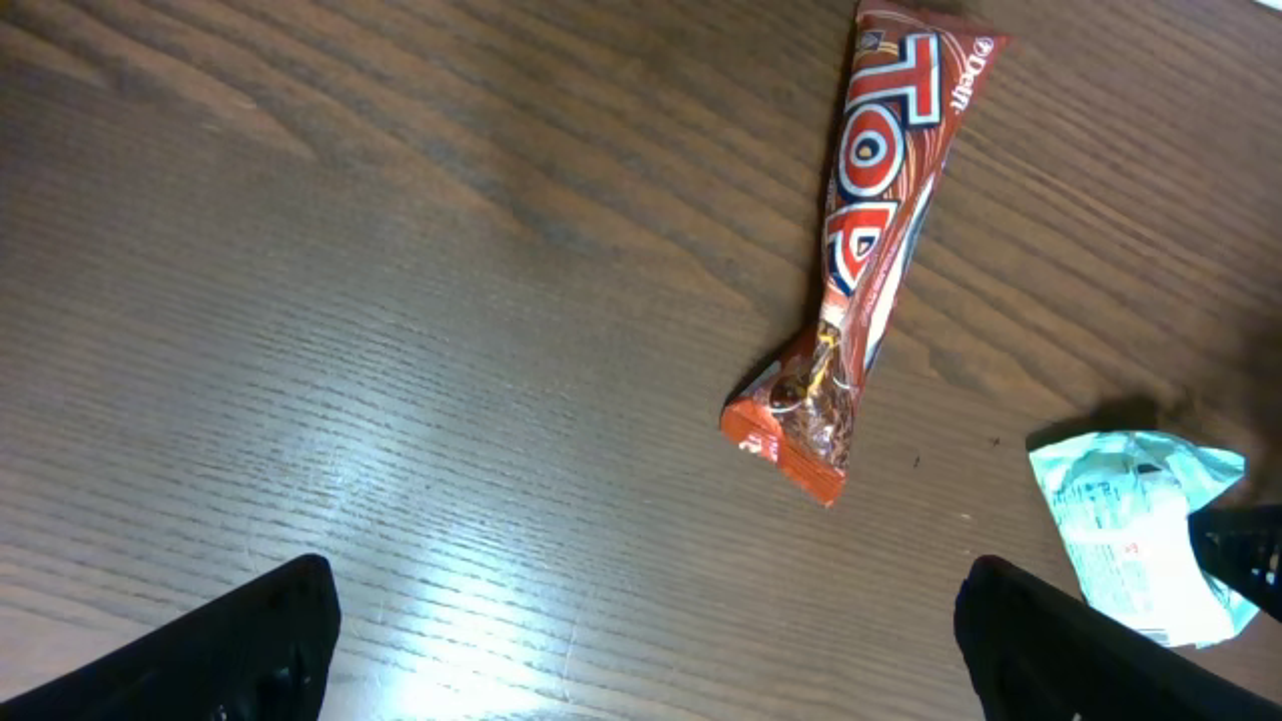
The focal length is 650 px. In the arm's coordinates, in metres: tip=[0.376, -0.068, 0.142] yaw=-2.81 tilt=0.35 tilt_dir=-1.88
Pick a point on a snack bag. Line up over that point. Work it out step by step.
Snack bag: pixel (924, 57)
Going straight down, the gripper lands at: (555, 381)
Error right in the picture ≈ 0.120 m
Error up in the picture ≈ 0.113 m
Picture right, in the arm's axes = (cos(yaw), sin(yaw)) = (cos(-2.81), sin(-2.81)) = (-0.946, -0.326)
Picture up, in the arm's axes = (-sin(yaw), cos(yaw)) = (0.326, -0.946)
Move = error right · picture right + error up · picture up = 0.120 · (-0.946, -0.326) + 0.113 · (0.326, -0.946) = (-0.077, -0.146) m
Goal = tip + move = (0.376, -0.068) + (-0.077, -0.146) = (0.299, -0.214) m
Distance to move = √((-0.077)² + (-0.146)²) = 0.165 m
Lined up before the move (within 0.02 m)? 0.165 ≥ 0.02, so no
